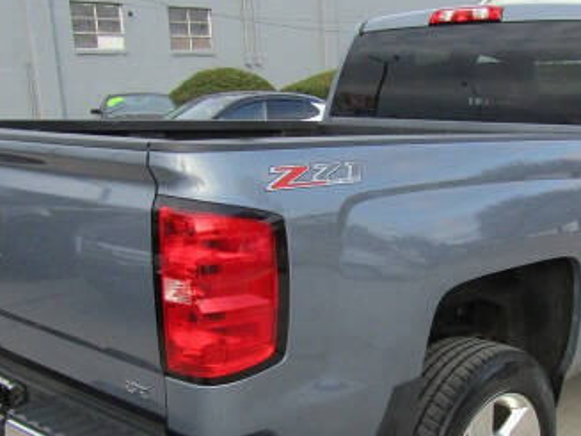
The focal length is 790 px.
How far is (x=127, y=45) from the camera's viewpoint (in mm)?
24871

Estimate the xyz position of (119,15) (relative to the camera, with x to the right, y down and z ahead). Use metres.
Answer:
(-4.97, -5.96, 24.79)

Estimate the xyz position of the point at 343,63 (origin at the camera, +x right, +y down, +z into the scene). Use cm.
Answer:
(29, -83, 430)

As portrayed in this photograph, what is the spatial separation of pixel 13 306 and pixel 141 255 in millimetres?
631

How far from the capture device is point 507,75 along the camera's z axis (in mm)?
3497

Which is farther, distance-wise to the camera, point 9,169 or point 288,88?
point 288,88

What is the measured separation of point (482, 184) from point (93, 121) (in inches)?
83.9

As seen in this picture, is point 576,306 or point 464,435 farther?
point 576,306

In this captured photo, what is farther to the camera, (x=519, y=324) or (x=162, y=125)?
(x=162, y=125)

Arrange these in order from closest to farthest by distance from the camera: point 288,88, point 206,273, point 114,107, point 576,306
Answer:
point 206,273 → point 576,306 → point 114,107 → point 288,88

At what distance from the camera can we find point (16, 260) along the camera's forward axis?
219 centimetres

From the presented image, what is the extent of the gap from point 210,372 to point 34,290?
0.64 metres

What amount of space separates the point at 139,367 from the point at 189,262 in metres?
0.34

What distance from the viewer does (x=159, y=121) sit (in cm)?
382

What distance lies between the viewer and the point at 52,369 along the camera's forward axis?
221 cm

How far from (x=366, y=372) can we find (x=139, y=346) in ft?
1.84

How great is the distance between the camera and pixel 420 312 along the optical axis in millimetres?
2080

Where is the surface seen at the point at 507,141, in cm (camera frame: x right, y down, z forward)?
(68, -24, 241)

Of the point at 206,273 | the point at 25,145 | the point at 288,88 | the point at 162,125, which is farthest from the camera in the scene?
the point at 288,88

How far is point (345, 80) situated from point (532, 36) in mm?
1139

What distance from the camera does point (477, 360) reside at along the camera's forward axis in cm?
229

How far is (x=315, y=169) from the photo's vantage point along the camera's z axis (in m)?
1.88

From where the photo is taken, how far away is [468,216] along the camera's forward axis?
2.21 metres
